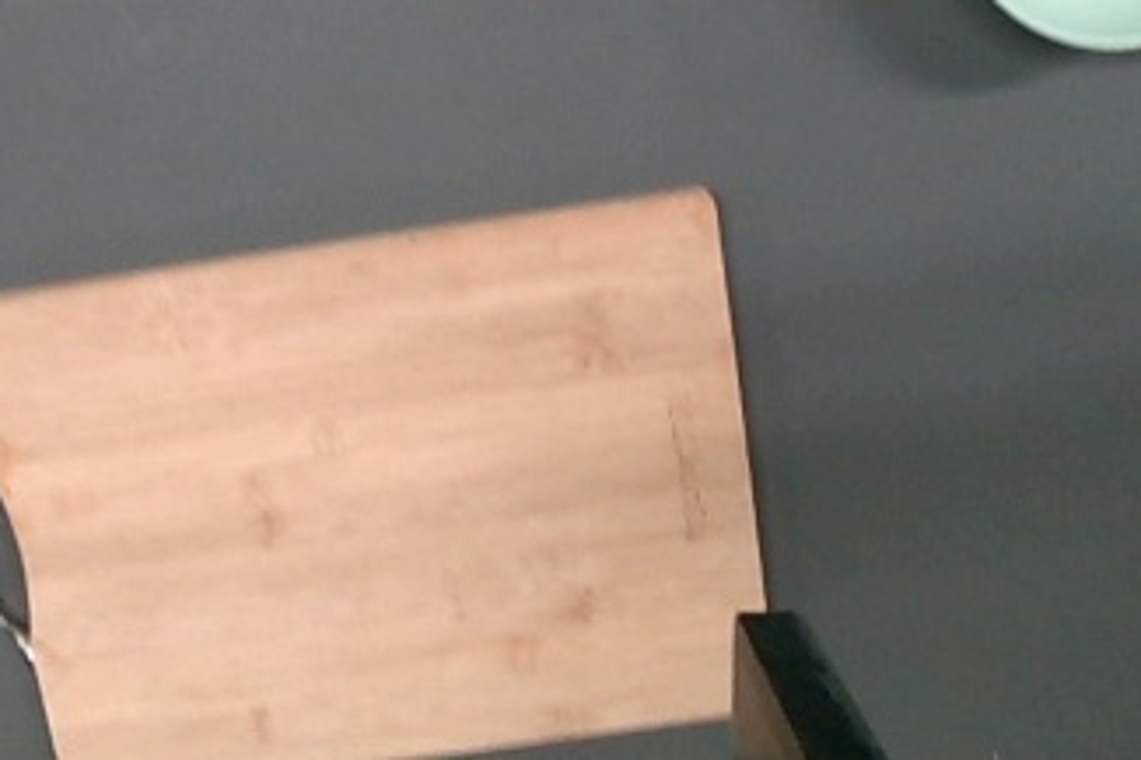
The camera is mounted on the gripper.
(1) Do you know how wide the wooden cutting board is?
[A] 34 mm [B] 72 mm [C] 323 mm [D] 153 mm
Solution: [C]
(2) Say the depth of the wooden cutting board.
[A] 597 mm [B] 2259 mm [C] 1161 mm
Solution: [A]
